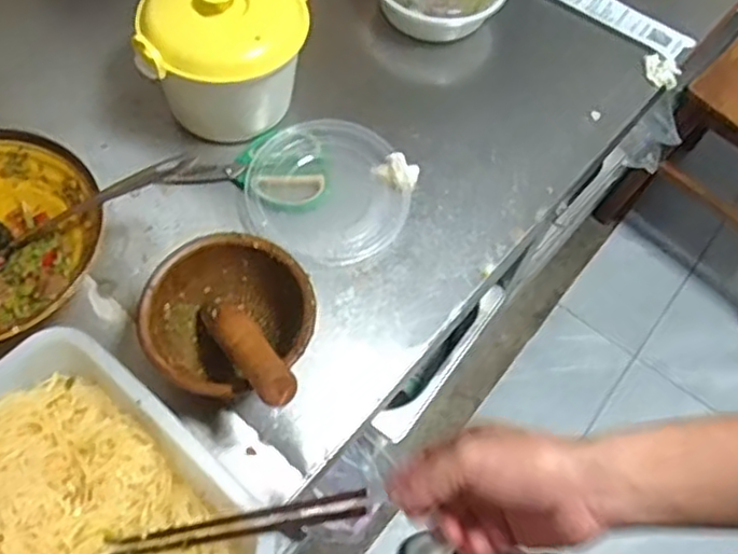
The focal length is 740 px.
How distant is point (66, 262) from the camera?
68.8cm

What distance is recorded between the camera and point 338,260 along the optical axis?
765 millimetres

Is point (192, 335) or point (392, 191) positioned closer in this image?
point (192, 335)

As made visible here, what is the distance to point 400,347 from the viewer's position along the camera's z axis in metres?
0.723

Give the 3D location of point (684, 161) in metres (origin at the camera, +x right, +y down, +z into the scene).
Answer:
(0.785, -0.290, 1.905)

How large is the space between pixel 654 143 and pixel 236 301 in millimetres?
869

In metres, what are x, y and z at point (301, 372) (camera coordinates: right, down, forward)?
(-0.065, 0.090, 0.703)

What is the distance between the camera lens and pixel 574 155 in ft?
2.862

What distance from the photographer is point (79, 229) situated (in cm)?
70.3

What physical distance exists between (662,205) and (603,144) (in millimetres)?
919

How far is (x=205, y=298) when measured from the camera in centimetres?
69.1

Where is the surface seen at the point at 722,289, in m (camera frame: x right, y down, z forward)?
(0.791, 0.027, 1.729)

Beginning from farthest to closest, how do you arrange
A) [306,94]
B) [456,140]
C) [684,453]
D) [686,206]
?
[686,206] > [306,94] > [456,140] > [684,453]

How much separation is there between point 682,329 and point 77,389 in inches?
53.61

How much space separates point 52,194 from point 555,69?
0.593 metres

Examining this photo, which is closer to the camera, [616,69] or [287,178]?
[287,178]

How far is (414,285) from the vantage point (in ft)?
2.513

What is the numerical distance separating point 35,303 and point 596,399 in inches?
48.51

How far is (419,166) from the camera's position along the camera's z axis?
2.698ft

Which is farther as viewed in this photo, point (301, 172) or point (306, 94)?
point (306, 94)

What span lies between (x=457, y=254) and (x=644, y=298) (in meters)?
1.031

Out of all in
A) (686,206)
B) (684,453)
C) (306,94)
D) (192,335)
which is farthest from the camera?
(686,206)

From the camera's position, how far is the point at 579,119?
889mm
